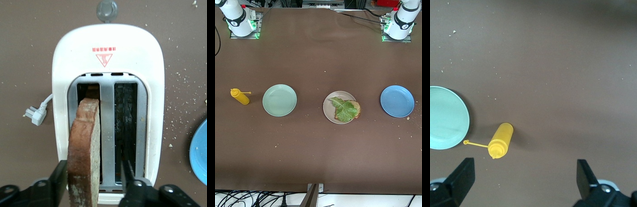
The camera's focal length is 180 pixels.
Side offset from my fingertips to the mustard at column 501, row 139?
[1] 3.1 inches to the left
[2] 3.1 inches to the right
[1]

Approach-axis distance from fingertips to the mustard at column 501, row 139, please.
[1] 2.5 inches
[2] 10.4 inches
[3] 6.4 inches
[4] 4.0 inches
[2]

